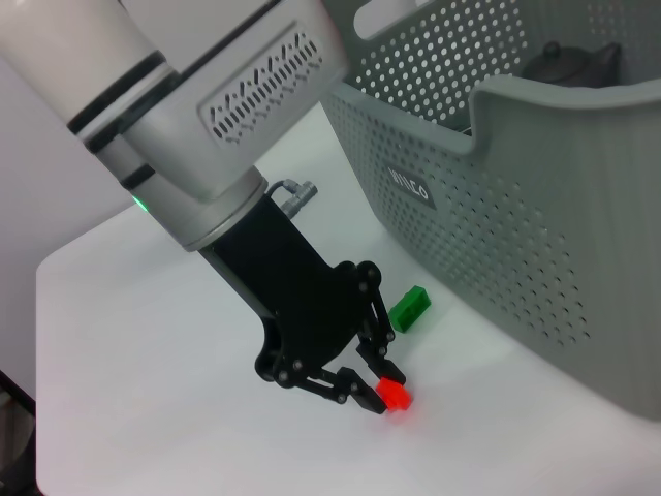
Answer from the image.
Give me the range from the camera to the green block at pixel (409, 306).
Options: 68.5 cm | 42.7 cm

42.7 cm

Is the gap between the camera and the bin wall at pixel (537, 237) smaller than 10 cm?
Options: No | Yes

No

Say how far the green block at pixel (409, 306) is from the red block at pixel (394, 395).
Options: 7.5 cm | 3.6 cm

7.5 cm

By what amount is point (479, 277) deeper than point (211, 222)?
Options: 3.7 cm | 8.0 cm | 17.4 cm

8.0 cm

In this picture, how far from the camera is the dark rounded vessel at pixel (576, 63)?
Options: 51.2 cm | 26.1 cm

51.2 cm

